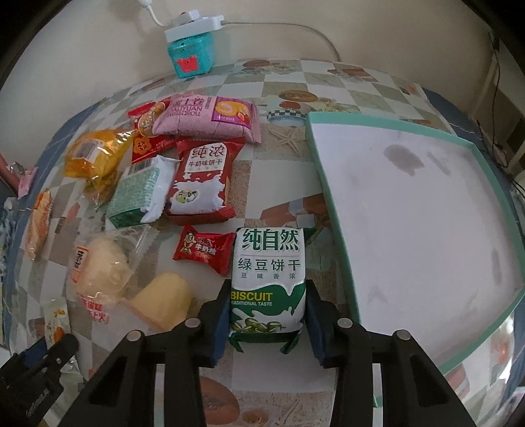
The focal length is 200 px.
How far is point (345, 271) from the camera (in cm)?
11.3
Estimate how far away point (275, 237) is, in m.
0.114
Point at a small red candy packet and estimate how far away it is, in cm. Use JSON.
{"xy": [212, 249], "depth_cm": 12.9}
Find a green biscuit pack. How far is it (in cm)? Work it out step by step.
Pixel: (268, 286)
Opposite edges: (231, 289), (305, 291)
Size in the image = √((305 − 231)² + (291 − 289)²) = 74 px
True size ≈ 3.8 cm
Distance = focal length × true size / size in the image = 200 × 3.8 / 74 = 10.3 cm
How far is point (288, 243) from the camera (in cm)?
11.2
